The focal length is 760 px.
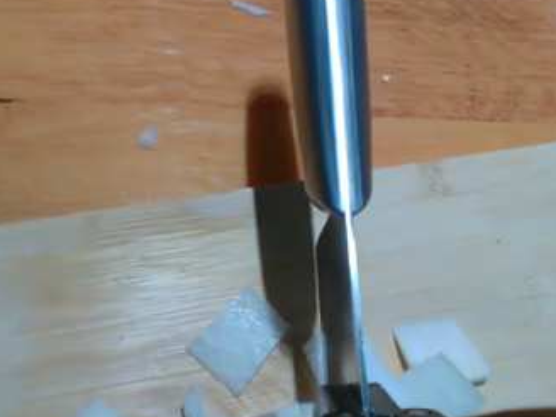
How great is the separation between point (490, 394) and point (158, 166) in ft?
0.533

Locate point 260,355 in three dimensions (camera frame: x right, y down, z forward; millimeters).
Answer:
(-7, 55, 286)

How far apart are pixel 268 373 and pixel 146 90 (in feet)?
0.461

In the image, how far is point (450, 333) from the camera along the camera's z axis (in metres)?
0.299

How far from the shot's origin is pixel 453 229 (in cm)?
31.7

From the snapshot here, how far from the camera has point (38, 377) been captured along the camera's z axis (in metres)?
0.273

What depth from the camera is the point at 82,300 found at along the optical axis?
286 mm

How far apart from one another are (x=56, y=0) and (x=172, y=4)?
5.4 cm

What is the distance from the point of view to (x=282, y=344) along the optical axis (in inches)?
11.40

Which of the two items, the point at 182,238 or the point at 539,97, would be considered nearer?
the point at 182,238

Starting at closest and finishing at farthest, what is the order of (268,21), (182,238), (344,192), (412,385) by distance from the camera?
(344,192) < (412,385) < (182,238) < (268,21)

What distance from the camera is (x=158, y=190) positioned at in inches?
12.85

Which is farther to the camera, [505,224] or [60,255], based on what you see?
[505,224]

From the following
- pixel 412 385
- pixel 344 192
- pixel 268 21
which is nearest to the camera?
pixel 344 192

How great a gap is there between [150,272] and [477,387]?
13.1cm

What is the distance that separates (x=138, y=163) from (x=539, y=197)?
17.0 centimetres

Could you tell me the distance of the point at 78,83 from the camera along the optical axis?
1.117 feet

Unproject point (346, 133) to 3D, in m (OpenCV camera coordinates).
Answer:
(0.017, -0.019, 0.195)

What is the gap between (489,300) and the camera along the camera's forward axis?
308 millimetres

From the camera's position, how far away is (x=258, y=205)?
31.0cm

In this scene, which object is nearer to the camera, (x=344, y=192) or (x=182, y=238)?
(x=344, y=192)

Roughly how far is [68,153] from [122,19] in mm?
73

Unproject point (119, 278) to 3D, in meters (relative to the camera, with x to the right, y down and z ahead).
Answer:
(-0.061, 0.027, 0.291)
